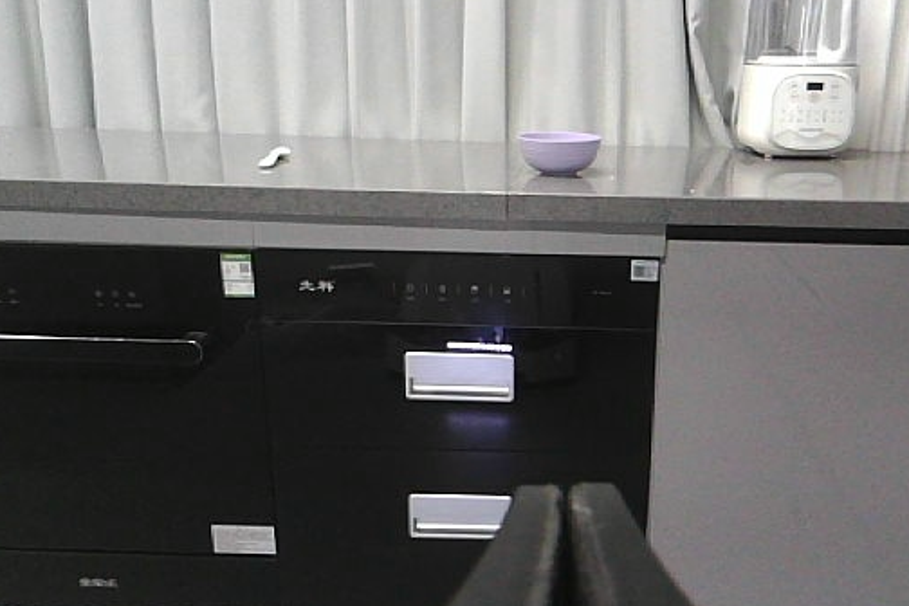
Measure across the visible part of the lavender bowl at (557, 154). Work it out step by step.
True span: about 11.5 cm
Edges: (522, 154), (596, 154)
Span in the image = 596 - 522 = 74 px
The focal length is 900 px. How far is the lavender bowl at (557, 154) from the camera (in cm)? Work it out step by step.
Distance from the camera = focal length * true span / span in the image = 900 * 11.5 / 74 = 139.9 cm
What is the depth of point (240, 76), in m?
1.85
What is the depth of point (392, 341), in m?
1.35
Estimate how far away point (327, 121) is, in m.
1.88
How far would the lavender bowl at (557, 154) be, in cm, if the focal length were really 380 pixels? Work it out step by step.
Distance from the camera = focal length * true span / span in the image = 380 * 11.5 / 74 = 59.1 cm
